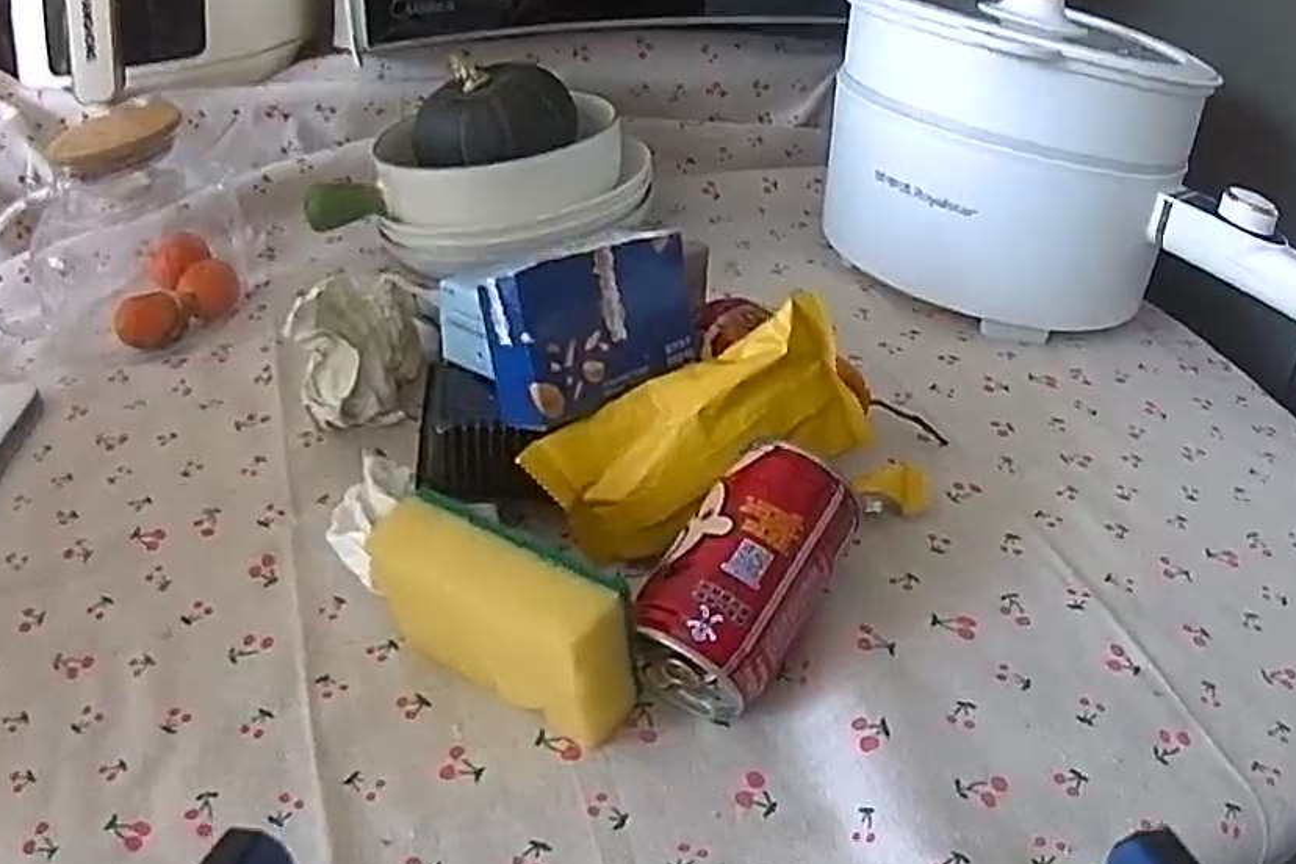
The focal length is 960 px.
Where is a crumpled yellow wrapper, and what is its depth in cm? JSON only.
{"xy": [708, 431], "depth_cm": 34.9}
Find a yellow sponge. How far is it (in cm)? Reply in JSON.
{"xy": [504, 619], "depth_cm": 28.1}
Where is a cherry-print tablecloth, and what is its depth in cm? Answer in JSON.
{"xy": [489, 838], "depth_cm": 28.7}
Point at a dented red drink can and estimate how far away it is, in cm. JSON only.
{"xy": [747, 579], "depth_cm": 30.2}
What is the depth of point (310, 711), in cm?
31.5
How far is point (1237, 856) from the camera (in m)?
0.277
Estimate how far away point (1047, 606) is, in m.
0.357
